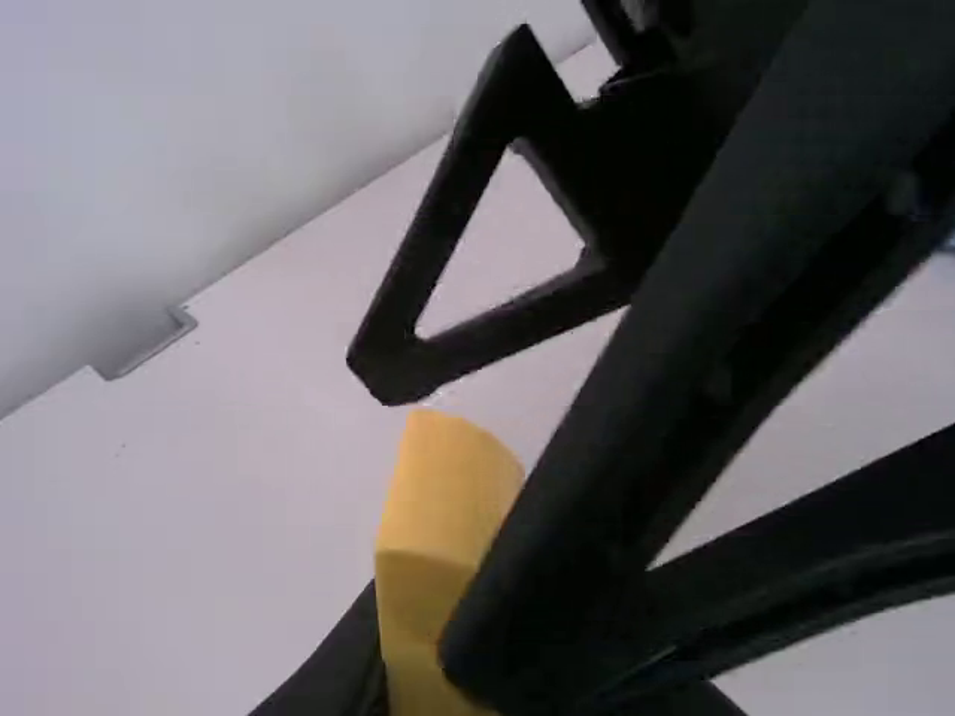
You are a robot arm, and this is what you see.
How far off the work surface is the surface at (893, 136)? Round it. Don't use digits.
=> twenty-four centimetres
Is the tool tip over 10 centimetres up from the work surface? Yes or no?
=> yes
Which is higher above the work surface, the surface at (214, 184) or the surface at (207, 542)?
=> the surface at (214, 184)
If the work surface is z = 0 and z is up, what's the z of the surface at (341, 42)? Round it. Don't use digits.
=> ten centimetres
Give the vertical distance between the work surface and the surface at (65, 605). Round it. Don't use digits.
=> zero centimetres
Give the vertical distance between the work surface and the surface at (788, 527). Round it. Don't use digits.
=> twenty centimetres
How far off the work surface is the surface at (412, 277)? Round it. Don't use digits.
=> eighteen centimetres
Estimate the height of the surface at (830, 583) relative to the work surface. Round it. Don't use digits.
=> twenty centimetres
